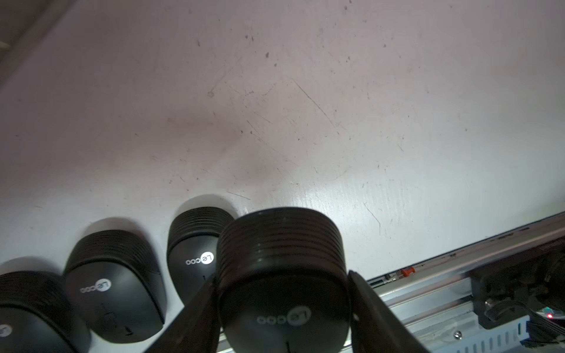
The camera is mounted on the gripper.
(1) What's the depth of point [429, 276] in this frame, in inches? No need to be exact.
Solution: It's about 9in away.
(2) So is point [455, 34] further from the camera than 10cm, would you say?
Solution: Yes.
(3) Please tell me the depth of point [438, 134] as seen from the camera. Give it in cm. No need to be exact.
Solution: Roughly 20cm.
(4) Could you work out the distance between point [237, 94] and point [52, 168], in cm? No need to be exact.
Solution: They're about 16cm apart.
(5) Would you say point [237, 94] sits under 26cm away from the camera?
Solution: Yes.
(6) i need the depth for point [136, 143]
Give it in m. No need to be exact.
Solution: 0.16m, roughly.
